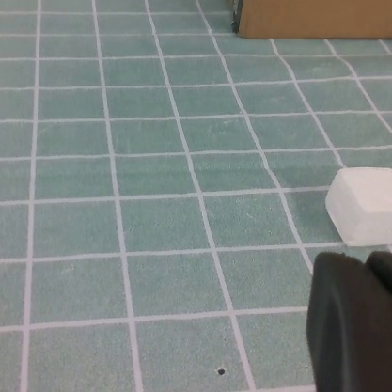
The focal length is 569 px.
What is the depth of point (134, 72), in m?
0.425
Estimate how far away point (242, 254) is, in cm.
29.8
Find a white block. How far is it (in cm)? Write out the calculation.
Location: (371, 206)
Endpoints: (371, 168), (371, 246)
Apparent size = 246 − 168 = 78 px
Actual size ≈ 4.2 cm
Depth = focal length × actual size ÷ apparent size = 569 × 4.2 ÷ 78 = 30.6 cm
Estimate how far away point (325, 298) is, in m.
0.095
